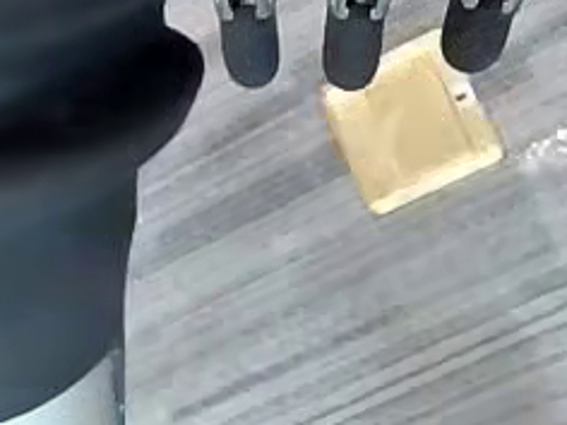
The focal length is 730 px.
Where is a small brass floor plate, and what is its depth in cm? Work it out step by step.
Position in the image: (416, 133)
Endpoints: (345, 156), (472, 92)
Apparent span = √((472 − 345)² + (156 − 92)²) = 142 px
Actual span ≈ 11.2 cm
Depth = focal length × actual span / apparent span = 730 × 11.2 / 142 = 57.6 cm
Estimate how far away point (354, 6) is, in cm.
16.5
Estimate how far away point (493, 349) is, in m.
0.561
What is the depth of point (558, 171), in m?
0.554
